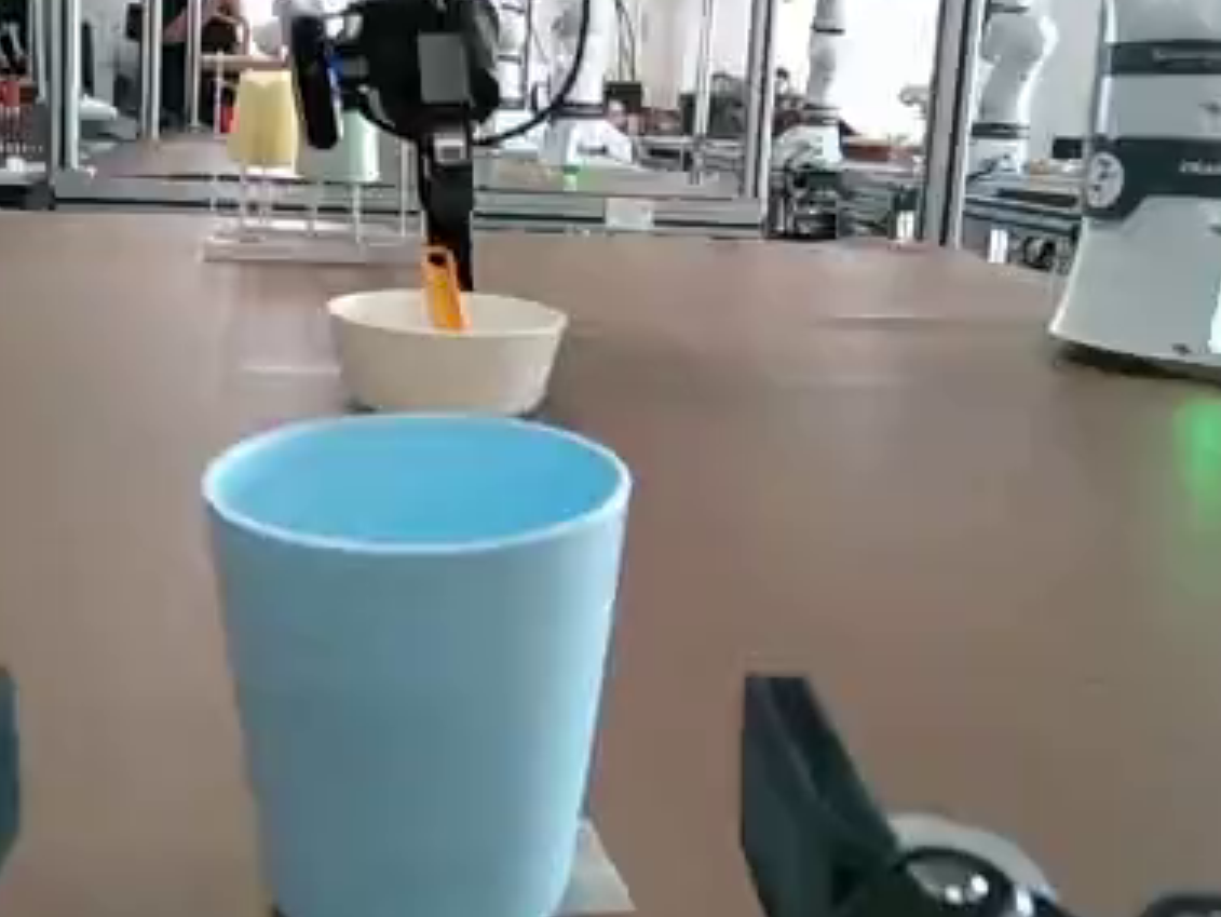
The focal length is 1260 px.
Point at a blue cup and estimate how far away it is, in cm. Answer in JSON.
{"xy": [416, 562], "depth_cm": 19.2}
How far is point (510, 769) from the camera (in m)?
0.21
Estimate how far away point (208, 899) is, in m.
0.24
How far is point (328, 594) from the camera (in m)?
0.20
